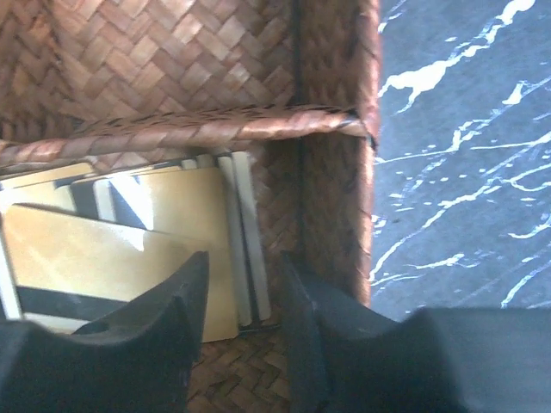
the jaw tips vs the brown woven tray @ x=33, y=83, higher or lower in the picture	lower
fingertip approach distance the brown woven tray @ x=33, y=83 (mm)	40
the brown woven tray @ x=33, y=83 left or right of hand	left
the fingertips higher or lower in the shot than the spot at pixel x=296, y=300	higher
